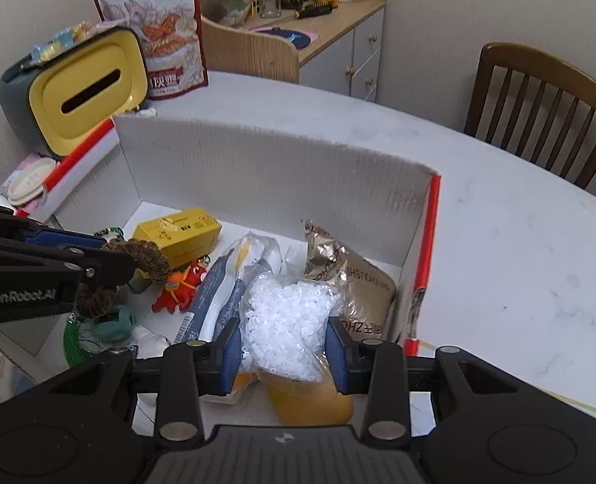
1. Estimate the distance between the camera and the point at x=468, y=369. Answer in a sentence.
Along the camera's viewing axis, the point at x=468, y=369 is 81 mm out.
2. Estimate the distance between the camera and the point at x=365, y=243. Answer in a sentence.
Along the camera's viewing axis, the point at x=365, y=243 is 293 mm out.
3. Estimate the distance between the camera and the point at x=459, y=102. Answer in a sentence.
Along the camera's viewing axis, the point at x=459, y=102 is 978 mm out.
